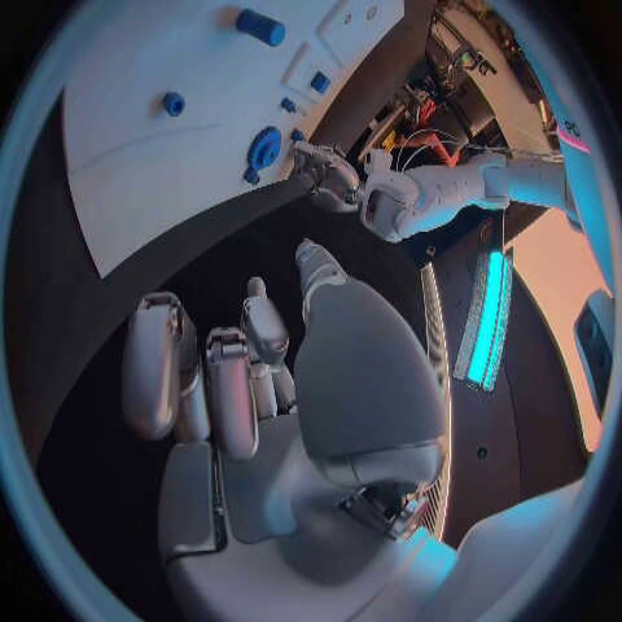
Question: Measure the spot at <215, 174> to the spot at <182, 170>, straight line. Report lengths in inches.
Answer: Roughly 2.3 inches

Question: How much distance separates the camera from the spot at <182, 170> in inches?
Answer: Roughly 5.2 inches

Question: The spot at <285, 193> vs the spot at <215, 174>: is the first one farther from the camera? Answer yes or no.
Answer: Yes

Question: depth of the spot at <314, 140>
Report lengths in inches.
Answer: Roughly 12.8 inches

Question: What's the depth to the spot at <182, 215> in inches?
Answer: Roughly 7.1 inches

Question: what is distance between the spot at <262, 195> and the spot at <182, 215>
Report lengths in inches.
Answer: Roughly 8.3 inches

